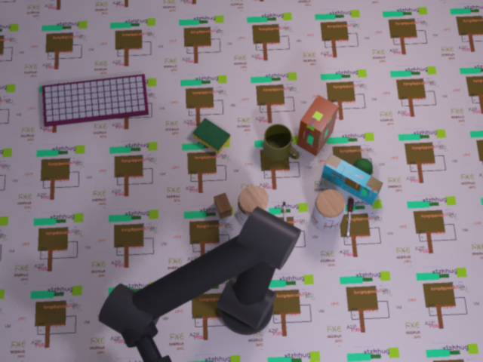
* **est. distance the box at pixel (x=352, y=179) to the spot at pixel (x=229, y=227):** 0.4 meters
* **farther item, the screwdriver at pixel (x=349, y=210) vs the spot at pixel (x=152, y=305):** the screwdriver at pixel (x=349, y=210)
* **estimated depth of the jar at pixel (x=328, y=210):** 2.3 meters
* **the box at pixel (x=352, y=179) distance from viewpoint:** 2.4 meters
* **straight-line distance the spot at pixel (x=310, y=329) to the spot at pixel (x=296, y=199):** 0.4 meters
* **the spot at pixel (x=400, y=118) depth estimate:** 2.5 meters
